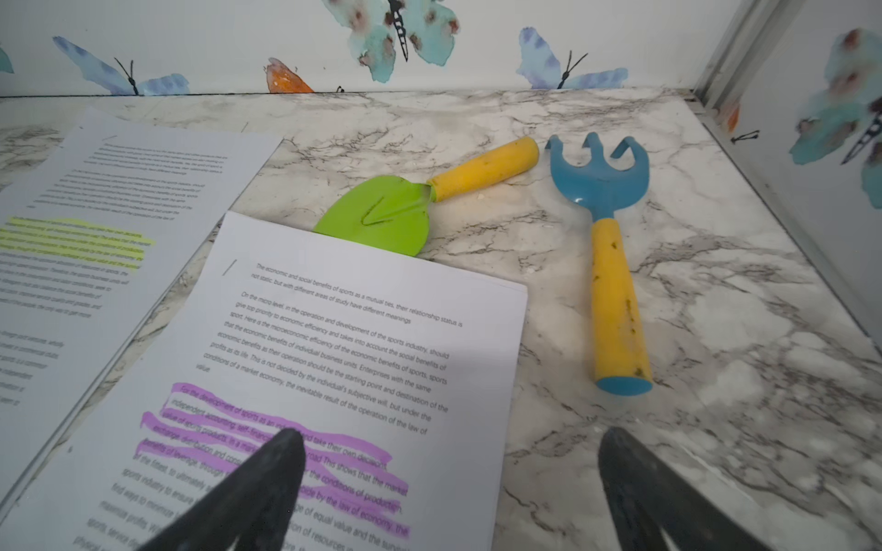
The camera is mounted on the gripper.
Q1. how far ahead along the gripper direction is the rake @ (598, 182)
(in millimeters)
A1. Moving straight along its axis, the tool tip reaches the level of the rake @ (598, 182) after 168 millimeters.

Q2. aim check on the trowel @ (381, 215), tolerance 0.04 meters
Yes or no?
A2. no

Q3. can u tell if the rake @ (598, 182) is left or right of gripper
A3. From the hand's current position, the rake @ (598, 182) is to the right.

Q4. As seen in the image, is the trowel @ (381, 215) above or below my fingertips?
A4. In the image, the trowel @ (381, 215) is above the fingertips.

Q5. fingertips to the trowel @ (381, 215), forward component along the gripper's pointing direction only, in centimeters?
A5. The along-axis distance from the fingertips to the trowel @ (381, 215) works out to 14.5 centimeters.

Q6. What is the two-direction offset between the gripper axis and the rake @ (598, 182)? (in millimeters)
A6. In the gripper's frame, pointing the fingers straight at the rake @ (598, 182) calls for a shift of 112 millimeters right and 43 millimeters up.

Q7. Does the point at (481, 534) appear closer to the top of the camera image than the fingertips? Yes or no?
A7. No.

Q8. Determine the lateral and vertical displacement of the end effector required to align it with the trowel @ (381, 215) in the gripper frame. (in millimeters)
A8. To line the gripper up with the trowel @ (381, 215) in its own frame, it should move 44 millimeters left and 26 millimeters up.

